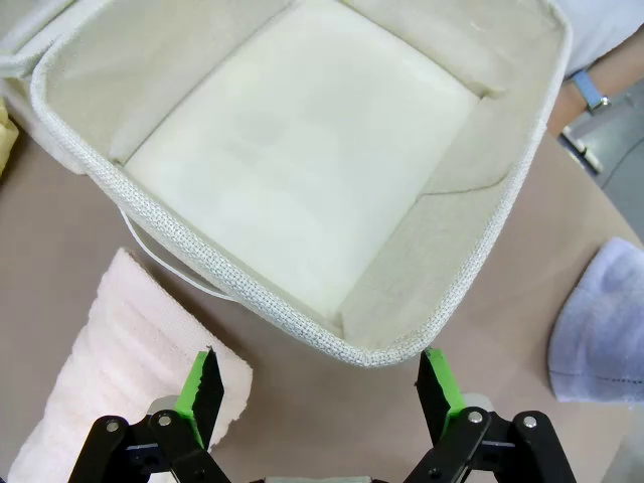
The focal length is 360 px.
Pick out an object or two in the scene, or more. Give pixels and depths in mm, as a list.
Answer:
- pink towel (122, 352): 169 mm

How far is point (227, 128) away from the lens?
0.263 meters

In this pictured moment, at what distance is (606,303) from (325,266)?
0.746 ft

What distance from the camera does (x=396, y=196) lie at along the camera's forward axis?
274mm

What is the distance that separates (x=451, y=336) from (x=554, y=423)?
153mm

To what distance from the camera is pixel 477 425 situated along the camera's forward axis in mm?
87

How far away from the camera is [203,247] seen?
0.390 ft

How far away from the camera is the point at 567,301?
28.5cm

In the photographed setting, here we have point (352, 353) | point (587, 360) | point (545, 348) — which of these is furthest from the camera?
point (545, 348)

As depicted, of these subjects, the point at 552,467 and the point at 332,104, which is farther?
the point at 332,104

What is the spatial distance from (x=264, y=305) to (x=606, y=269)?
330 millimetres

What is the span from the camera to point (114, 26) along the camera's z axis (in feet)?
0.491

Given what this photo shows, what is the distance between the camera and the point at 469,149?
24.0 centimetres

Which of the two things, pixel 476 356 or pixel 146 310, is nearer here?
pixel 146 310

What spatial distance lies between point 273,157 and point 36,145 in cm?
21.2

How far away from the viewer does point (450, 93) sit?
30.0cm

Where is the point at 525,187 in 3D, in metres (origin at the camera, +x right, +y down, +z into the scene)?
(0.189, -0.057, 0.303)

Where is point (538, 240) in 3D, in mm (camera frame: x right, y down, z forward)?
(197, -8, 296)
